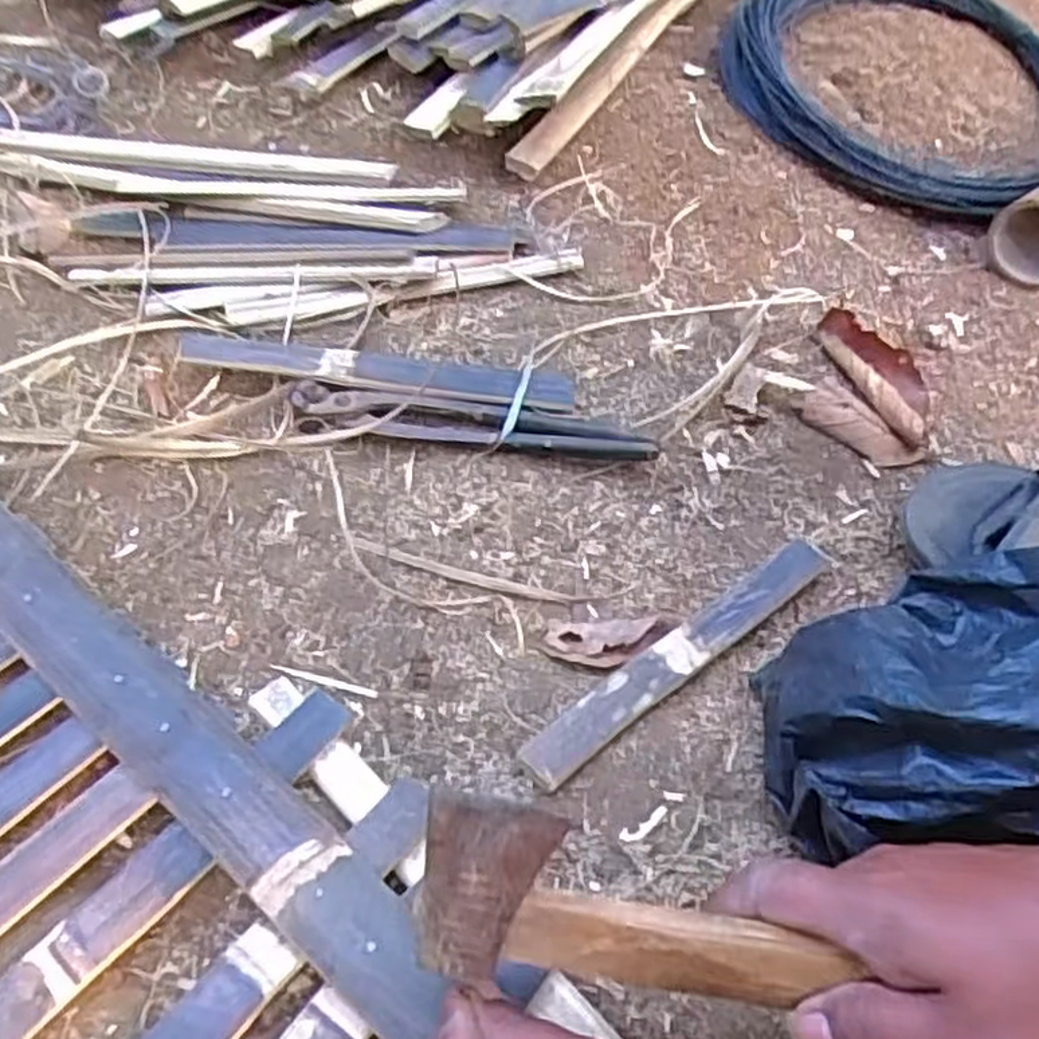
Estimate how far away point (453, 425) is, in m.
0.552
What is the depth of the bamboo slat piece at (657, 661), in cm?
48.5
